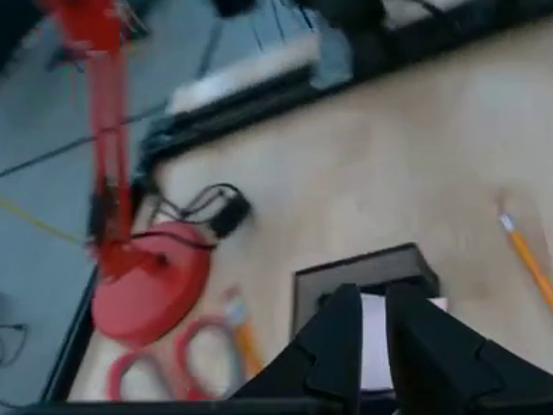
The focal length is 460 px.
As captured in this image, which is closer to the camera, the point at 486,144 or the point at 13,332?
the point at 486,144

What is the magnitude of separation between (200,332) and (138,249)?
4.13 inches

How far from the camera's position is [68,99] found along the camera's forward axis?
3847 mm

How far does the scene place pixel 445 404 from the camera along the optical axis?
0.063 metres

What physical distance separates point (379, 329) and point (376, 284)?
0.109ft

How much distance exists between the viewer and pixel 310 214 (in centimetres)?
46.2

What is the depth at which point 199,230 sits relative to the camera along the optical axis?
542mm

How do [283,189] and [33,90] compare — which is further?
[33,90]

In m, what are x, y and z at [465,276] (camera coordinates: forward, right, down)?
(0.333, 0.144, 0.053)

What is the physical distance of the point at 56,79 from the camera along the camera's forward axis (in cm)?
432.1

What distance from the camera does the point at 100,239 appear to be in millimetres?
450

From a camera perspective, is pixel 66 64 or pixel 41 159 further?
pixel 66 64

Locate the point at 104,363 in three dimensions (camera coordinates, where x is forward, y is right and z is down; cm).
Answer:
(50.3, -18.2, 16.7)

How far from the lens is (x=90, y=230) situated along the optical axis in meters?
0.450

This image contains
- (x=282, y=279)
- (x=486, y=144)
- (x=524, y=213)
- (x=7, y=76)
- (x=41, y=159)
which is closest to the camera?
(x=524, y=213)

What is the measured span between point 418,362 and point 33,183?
3.528 meters

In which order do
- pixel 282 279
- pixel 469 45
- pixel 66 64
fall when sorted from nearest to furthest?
pixel 282 279 → pixel 469 45 → pixel 66 64

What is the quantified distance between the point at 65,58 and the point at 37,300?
303.3 centimetres

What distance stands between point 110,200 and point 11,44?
17.468ft

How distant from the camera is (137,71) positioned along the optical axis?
343.1 cm

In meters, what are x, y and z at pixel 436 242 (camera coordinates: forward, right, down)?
(0.363, 0.132, 0.029)

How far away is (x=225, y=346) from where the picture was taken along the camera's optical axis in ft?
1.391

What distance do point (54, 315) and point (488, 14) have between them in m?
2.190
